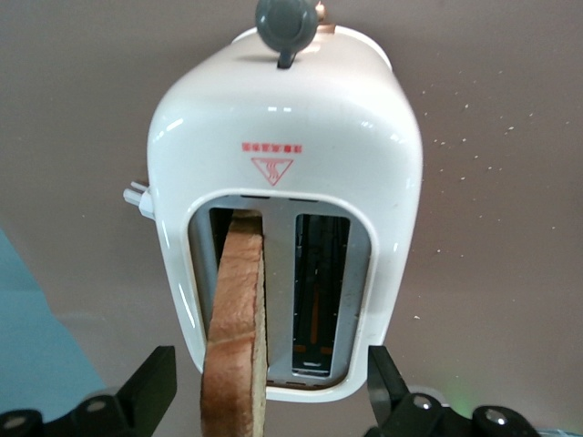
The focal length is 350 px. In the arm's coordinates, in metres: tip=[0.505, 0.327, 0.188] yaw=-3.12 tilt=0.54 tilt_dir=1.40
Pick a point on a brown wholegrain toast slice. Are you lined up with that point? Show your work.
Brown wholegrain toast slice: pixel (235, 359)
Where the gripper would land: (272, 355)
Offset right in the image ≈ -0.009 m
Offset up in the image ≈ 0.028 m
Image right, in the arm's axes = (cos(yaw), sin(yaw)) = (cos(-3.12), sin(-3.12)) = (-1.000, -0.022)
Image up, in the arm's axes = (-sin(yaw), cos(yaw)) = (0.022, -1.000)
Move = offset right × image right + offset up × image up = -0.009 × (-1.000, -0.022) + 0.028 × (0.022, -1.000) = (0.010, -0.028) m
Target = tip + move = (0.505, 0.327) + (0.010, -0.028) = (0.515, 0.299) m
Length of the move = √(0.010² + (-0.028)²) = 0.030 m
Lined up (within 0.02 m)? 0.030 ≥ 0.02, so no
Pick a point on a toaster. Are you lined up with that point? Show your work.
Toaster: pixel (308, 145)
Where the gripper would land: (272, 355)
Offset right in the image ≈ 0.014 m
Offset up in the image ≈ 0.090 m
Image right, in the arm's axes = (cos(yaw), sin(yaw)) = (cos(-3.12), sin(-3.12)) = (-1.000, -0.022)
Image up, in the arm's axes = (-sin(yaw), cos(yaw)) = (0.022, -1.000)
Move = offset right × image right + offset up × image up = 0.014 × (-1.000, -0.022) + 0.090 × (0.022, -1.000) = (-0.012, -0.090) m
Target = tip + move = (0.505, 0.327) + (-0.012, -0.090) = (0.493, 0.237) m
Length of the move = √((-0.012)² + (-0.090)²) = 0.091 m
Lined up (within 0.02 m)? 0.091 ≥ 0.02, so no
